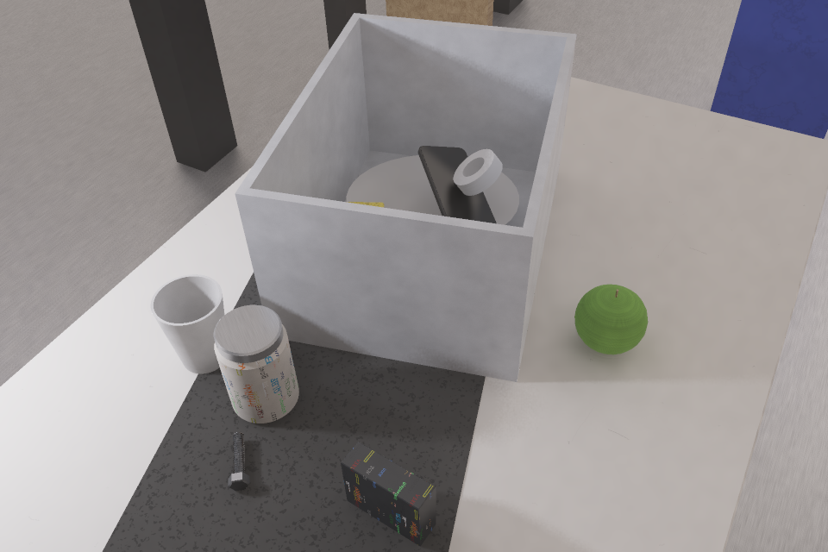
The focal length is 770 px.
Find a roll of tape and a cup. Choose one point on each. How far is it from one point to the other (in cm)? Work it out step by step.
Roll of tape: pixel (478, 172), depth ~ 92.7 cm
Cup: pixel (188, 307), depth ~ 89.2 cm
Gap across the image ~ 37.5 cm
Depth gap = 92.7 - 89.2 = 3.5 cm
Straight-line distance = sqrt(gap across the image**2 + depth gap**2) = sqrt(37.5**2 + 3.5**2) = 37.7 cm
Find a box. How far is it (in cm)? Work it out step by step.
Location: (390, 493)
Edge pixels: (341, 462), (436, 521)
Apparent size = sqrt((436 - 341)**2 + (521 - 462)**2) = 112 px
True size ~ 10.7 cm
Depth = focal length * true size / apparent size = 770 * 10.7 / 112 = 73.6 cm
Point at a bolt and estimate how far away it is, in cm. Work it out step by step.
Location: (238, 473)
Edge pixels: (238, 432), (238, 490)
Apparent size = 490 - 432 = 58 px
True size ~ 6.3 cm
Depth = focal length * true size / apparent size = 770 * 6.3 / 58 = 83.6 cm
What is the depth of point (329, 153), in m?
1.007
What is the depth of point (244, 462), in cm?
79.6
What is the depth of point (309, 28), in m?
3.231
